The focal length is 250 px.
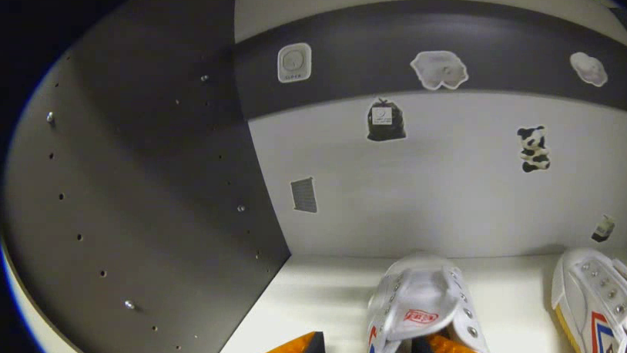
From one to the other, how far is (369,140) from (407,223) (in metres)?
0.11

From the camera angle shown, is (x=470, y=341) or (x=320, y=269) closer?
(x=470, y=341)

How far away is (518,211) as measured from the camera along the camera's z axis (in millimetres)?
181

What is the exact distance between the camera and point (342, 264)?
0.899ft

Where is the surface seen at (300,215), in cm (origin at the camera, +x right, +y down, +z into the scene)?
(-1.6, 5.3, 29.8)

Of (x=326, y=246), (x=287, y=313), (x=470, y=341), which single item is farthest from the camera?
(x=326, y=246)

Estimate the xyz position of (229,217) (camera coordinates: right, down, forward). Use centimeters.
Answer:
(-9.0, 4.5, 24.5)

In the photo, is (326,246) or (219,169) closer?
(219,169)

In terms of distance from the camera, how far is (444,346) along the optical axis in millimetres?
87

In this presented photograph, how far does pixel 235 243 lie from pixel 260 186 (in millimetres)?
85

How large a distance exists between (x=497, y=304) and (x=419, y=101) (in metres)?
0.21

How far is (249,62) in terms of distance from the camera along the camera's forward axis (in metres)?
0.25

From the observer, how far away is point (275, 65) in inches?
9.58

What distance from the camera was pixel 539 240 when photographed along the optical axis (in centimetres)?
17.3

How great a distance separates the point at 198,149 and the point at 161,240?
9.9 centimetres

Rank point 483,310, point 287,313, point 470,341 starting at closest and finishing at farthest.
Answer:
point 470,341 < point 483,310 < point 287,313

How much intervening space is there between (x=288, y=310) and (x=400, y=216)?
162mm

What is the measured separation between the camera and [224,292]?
213 mm

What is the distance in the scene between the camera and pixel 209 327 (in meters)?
0.18

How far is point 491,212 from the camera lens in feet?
0.64

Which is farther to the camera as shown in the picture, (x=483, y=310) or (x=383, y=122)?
(x=383, y=122)

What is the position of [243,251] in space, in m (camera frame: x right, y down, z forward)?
(-0.080, 0.090, 0.254)

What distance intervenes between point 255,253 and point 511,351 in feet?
0.91
